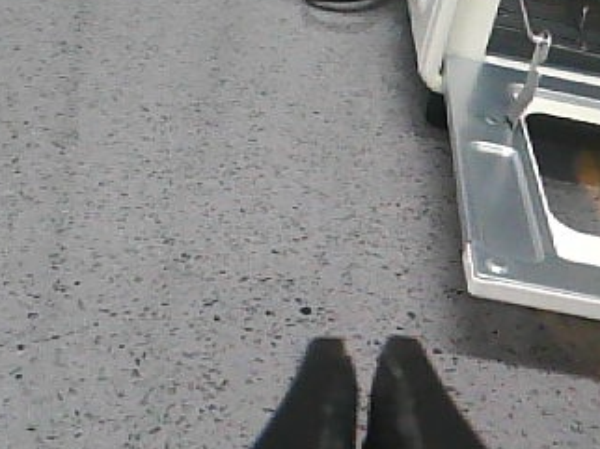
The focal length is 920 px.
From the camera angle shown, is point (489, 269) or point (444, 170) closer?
point (489, 269)

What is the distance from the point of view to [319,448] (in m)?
0.086

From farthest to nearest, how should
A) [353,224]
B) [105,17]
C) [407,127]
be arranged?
1. [105,17]
2. [407,127]
3. [353,224]

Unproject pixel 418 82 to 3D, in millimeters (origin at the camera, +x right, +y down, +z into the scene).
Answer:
(63, -76, 486)

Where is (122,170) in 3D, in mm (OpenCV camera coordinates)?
(-69, -21, 365)

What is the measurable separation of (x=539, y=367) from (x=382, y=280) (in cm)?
6.2

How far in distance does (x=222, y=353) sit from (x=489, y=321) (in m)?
0.096

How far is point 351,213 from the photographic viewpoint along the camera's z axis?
14.39 inches

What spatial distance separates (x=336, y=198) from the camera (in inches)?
14.69

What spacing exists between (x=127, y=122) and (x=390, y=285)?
0.142 meters

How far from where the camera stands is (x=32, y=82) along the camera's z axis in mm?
411

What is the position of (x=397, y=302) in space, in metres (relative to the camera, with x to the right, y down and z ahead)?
(0.034, 0.027, 0.322)

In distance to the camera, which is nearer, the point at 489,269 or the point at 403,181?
the point at 489,269

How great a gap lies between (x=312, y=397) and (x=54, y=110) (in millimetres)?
323

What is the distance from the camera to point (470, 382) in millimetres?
294

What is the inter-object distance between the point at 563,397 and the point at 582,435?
0.050 feet

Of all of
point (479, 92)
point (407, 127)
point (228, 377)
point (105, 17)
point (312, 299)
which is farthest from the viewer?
point (105, 17)

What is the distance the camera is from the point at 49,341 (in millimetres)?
280

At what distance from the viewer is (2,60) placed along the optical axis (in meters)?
0.425

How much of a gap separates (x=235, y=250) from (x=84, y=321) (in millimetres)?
63

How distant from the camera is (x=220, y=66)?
18.13 inches

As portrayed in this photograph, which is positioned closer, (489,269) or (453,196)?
(489,269)

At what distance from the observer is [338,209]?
0.367m
